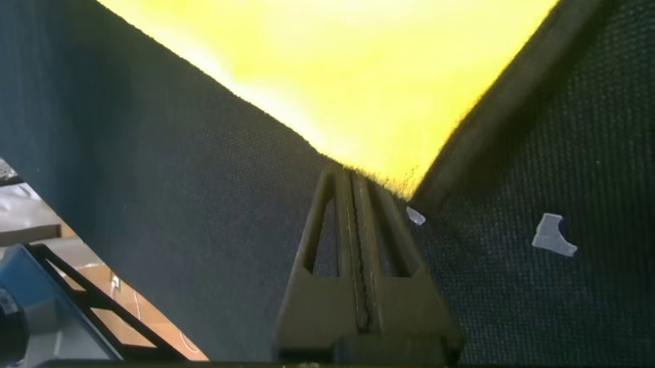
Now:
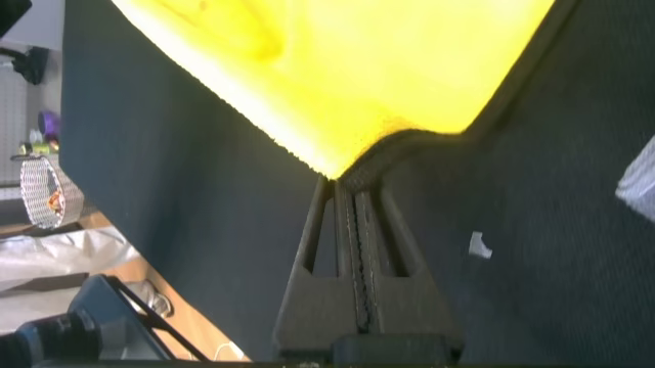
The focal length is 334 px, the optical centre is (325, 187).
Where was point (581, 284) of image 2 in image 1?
out of view
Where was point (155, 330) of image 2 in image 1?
[94, 311]
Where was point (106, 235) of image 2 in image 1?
hidden
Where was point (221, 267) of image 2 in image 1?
[156, 242]
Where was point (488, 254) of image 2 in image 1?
[570, 250]
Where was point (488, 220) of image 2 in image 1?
[577, 194]
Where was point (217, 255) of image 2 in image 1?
[149, 226]
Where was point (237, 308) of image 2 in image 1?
[182, 295]
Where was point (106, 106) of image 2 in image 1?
out of view
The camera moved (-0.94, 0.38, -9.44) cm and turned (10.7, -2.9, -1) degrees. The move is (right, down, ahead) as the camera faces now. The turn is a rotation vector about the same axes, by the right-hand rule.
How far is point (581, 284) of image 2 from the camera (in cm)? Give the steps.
Same point in image 1: out of view, so can't triangulate
Estimated depth ≈ 17.2 cm
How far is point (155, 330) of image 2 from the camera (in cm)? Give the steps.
Same point in image 1: (94, 311)
Lens distortion: small
With the camera's turn undone = (94, 311) rotated by (-10.7, 2.9, 1) degrees = (96, 378)
Parallax in x = 96 - 155 = -59 px
Pixels from centre = 96 - 325 = -229 px
Depth = (focal length × move right - pixels from centre × move ahead) / parallax = (334 × (-0.94) - (-229) × (-9.44)) / (-59) = (-313.96 - 2161.76) / (-59) = -2475.72 / (-59) = 42.0 cm
